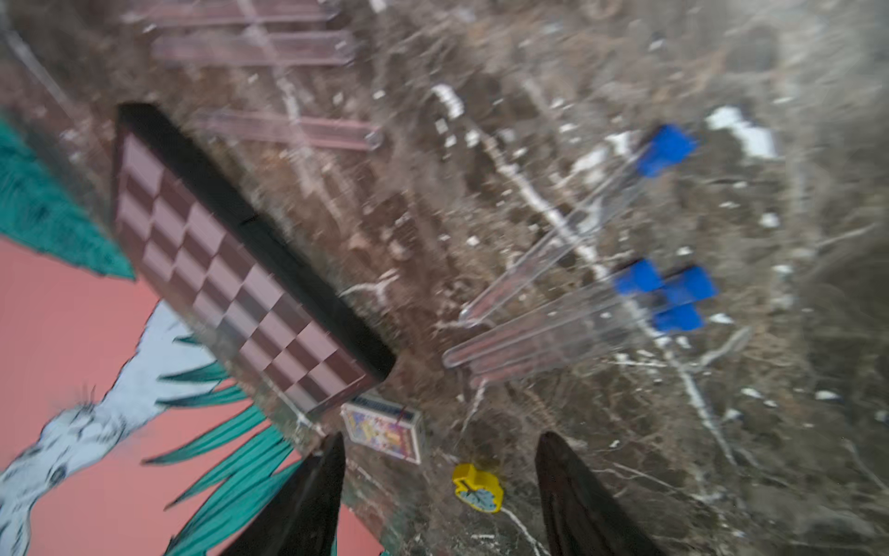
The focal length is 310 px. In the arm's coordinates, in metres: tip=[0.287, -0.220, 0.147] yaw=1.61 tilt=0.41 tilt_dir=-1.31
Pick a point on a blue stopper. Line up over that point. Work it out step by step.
Blue stopper: pixel (671, 147)
Where the gripper would land: (518, 247)
Error right in the picture ≈ 0.061 m
Error up in the picture ≈ 0.064 m
Picture right, in the arm's axes = (cos(yaw), sin(yaw)) = (cos(1.61), sin(1.61)) = (-0.039, 0.999)
Picture up, in the arm's axes = (-sin(yaw), cos(yaw)) = (-0.999, -0.039)
Move = error right · picture right + error up · picture up = 0.061 · (-0.039, 0.999) + 0.064 · (-0.999, -0.039) = (-0.066, 0.058) m
New position = tip + move = (0.287, -0.220) + (-0.066, 0.058) = (0.221, -0.162) m
Distance to move = √((-0.066)² + 0.058²) = 0.088 m
Lined up before the move (within 0.02 m)? 0.088 ≥ 0.02, so no
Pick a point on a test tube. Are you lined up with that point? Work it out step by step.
Test tube: pixel (254, 126)
Where the gripper would land: (518, 247)
Error right in the picture ≈ -0.196 m
Error up in the picture ≈ 0.057 m
Picture right, in the arm's axes = (cos(yaw), sin(yaw)) = (cos(1.61), sin(1.61)) = (-0.039, 0.999)
Picture up, in the arm's axes = (-sin(yaw), cos(yaw)) = (-0.999, -0.039)
Move = error right · picture right + error up · picture up = -0.196 · (-0.039, 0.999) + 0.057 · (-0.999, -0.039) = (-0.049, -0.198) m
New position = tip + move = (0.287, -0.220) + (-0.049, -0.198) = (0.238, -0.418) m
Distance to move = √((-0.049)² + (-0.198)²) = 0.204 m
Lined up (within 0.02 m)? 0.204 ≥ 0.02, so no
